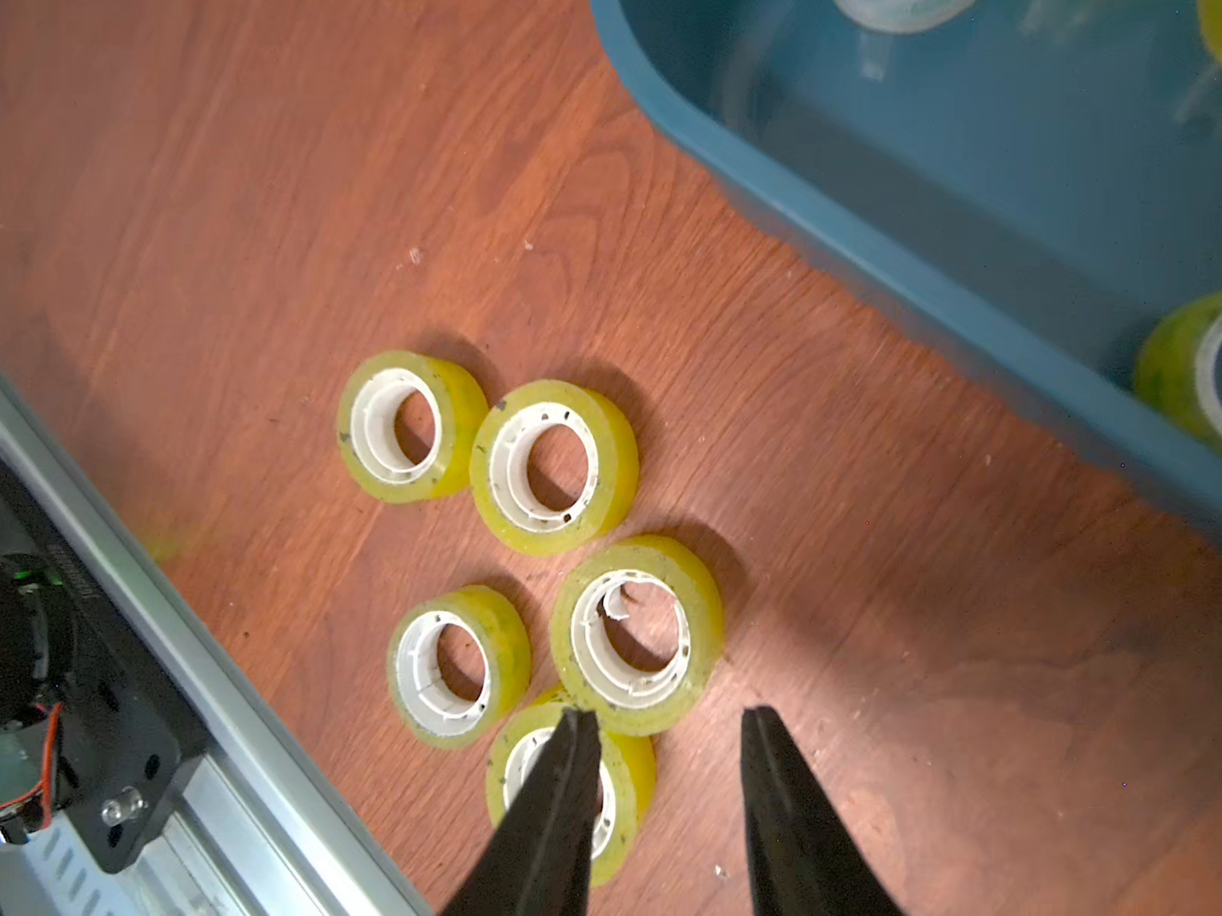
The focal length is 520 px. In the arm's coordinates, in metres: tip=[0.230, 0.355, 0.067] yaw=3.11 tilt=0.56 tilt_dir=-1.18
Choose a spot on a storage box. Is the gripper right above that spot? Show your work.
Storage box: pixel (837, 212)
Spot straight below the gripper: (729, 650)
Error right in the picture ≈ 0.027 m
Error up in the picture ≈ 0.085 m
Picture right, in the arm's axes = (cos(yaw), sin(yaw)) = (cos(3.11), sin(3.11)) = (-1.000, 0.032)
Picture up, in the arm's axes = (-sin(yaw), cos(yaw)) = (-0.032, -1.000)
Move = error right × picture right + error up × picture up = 0.027 × (-1.000, 0.032) + 0.085 × (-0.032, -1.000) = (-0.030, -0.084) m
Goal = tip + move = (0.230, 0.355) + (-0.030, -0.084) = (0.200, 0.271) m
Distance to move = √((-0.030)² + (-0.084)²) = 0.089 m
Lined up (within 0.02 m)? 0.089 ≥ 0.02, so no
